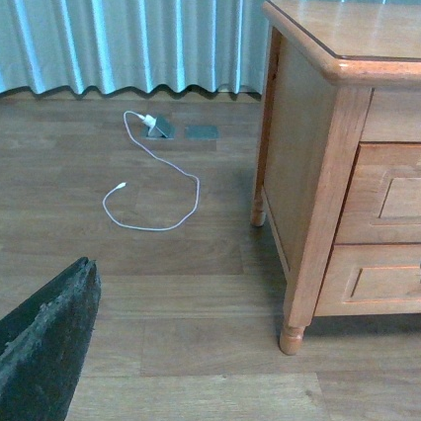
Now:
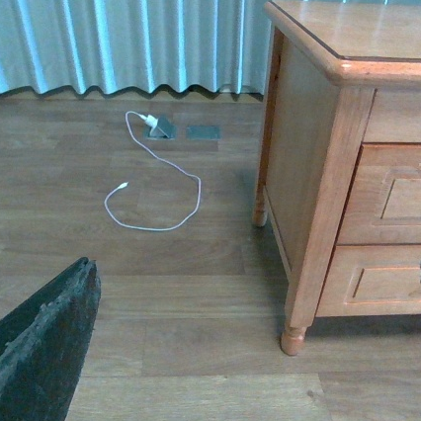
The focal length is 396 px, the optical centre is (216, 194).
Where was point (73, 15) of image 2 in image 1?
[71, 15]
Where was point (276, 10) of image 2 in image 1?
[274, 10]
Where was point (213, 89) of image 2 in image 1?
[212, 89]
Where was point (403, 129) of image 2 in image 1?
[401, 129]
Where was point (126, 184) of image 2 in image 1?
[124, 184]
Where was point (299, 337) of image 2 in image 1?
[298, 336]
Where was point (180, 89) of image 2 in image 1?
[178, 89]
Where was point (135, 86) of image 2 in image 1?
[134, 86]
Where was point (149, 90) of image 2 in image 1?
[147, 90]
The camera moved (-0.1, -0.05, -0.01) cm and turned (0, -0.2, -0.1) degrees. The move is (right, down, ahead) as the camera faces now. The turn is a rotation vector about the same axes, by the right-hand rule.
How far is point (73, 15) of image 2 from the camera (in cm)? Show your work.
Same point in image 1: (71, 15)
Lens distortion: small
Without the rotation = (71, 15) rotated by (0, 0.2, 0.1) degrees = (73, 15)
Shift in x = 73 - 73 = 0 px, too small to triangulate
Depth by eye ~ 152.9 cm
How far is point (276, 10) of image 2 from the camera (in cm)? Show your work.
Same point in image 1: (274, 10)
Lens distortion: small
Without the rotation = (274, 10) rotated by (0, 0.2, 0.1) degrees = (276, 10)
Shift in x = 276 - 276 = 0 px, too small to triangulate
Depth by eye ~ 62.9 cm
